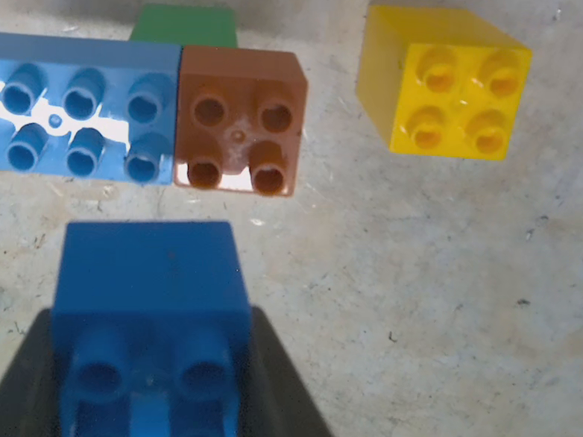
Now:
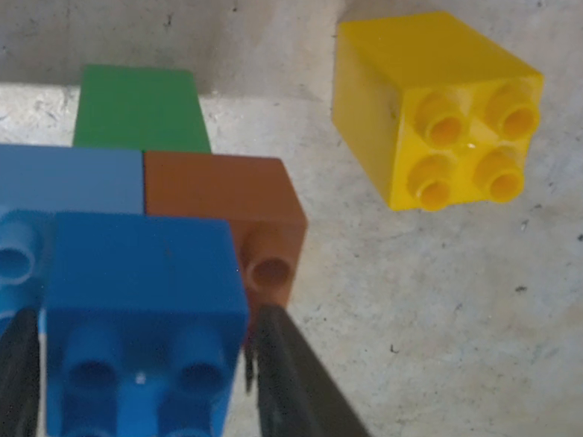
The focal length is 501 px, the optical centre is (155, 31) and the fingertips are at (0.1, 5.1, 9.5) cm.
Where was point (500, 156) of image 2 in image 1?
[488, 117]
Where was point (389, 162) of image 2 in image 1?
[392, 108]
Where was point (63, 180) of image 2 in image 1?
[121, 55]
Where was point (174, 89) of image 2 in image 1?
[218, 16]
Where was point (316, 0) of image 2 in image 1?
out of view
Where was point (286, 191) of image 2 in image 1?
[294, 68]
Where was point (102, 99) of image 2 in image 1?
[159, 18]
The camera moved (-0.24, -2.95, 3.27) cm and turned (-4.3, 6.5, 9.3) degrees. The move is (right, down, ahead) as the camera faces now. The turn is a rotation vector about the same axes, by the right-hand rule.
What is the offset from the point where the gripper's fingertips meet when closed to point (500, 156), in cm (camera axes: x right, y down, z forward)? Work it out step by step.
In image 1: (488, 117)
Lens distortion: small
Corrected for the turn = (488, 117) rotated by (4.3, -6.5, -9.3) degrees = (416, 28)
Parallax in y = 28 - 156 = -128 px
Pixels from centre = 28 - 31 = -3 px
Depth = (focal length · move down - pixels from centre · move ahead) / parallax = (501 · (-2.95) - (-3) · 3.27) / (-128) = (-1477.95 - (-9.81)) / (-128) = -1468.14 / (-128) = 11.5 cm
Right of the camera ≈ 7.9 cm
Down from the camera ≈ 2.7 cm
Offset = (right, down, depth) - fingertips = (7.9, 2.7, 11.5) - (0.1, 5.1, 9.5) = (7.8, -2.4, 2.0) cm
Would closing now pinch that exact spot? no
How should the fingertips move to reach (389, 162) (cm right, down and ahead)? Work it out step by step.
In image 1: (392, 108)
Lens distortion: small
Corrected for the turn = (392, 108) rotated by (4.3, -6.5, -9.3) degrees = (331, 35)
Parallax in y = 35 - 162 = -127 px
Pixels from centre = 35 - 31 = 4 px
Depth = (focal length · move down - pixels from centre · move ahead) / parallax = (501 · (-2.95) - 4 · 3.27) / (-127) = (-1477.95 - 13.08) / (-127) = -1491.03 / (-127) = 11.7 cm
Right of the camera ≈ 5.5 cm
Down from the camera ≈ 2.8 cm
Offset = (right, down, depth) - fingertips = (5.5, 2.8, 11.7) - (0.1, 5.1, 9.5) = (5.4, -2.3, 2.2) cm
Would closing now pinch that exact spot? no
